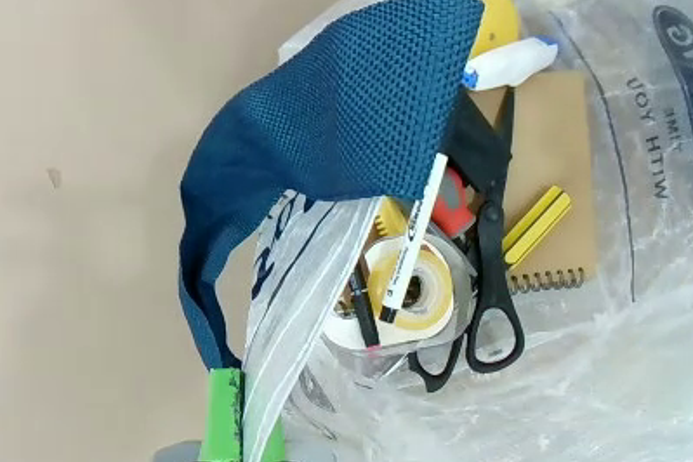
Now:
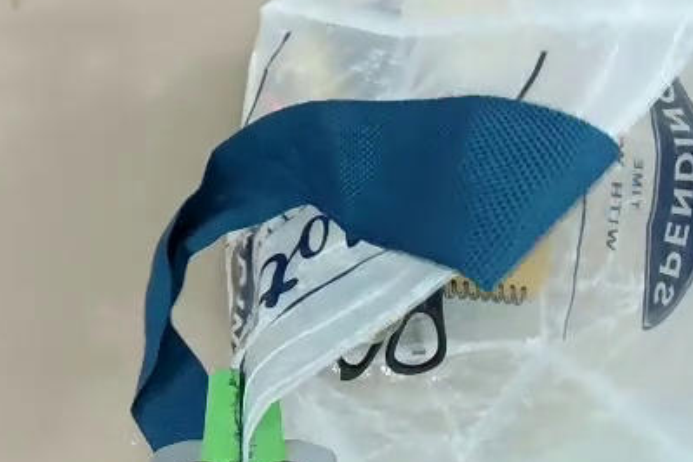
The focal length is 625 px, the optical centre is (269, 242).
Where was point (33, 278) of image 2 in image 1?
[160, 422]
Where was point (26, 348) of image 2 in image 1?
out of view
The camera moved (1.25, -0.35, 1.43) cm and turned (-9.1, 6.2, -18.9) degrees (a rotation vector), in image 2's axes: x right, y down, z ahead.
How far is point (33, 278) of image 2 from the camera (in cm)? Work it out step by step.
In image 1: (160, 422)
Lens distortion: too large to triangulate
Depth by eye: about 38.1 cm
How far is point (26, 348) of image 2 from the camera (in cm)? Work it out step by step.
In image 1: out of view, so can't triangulate
Depth by eye: about 39.0 cm
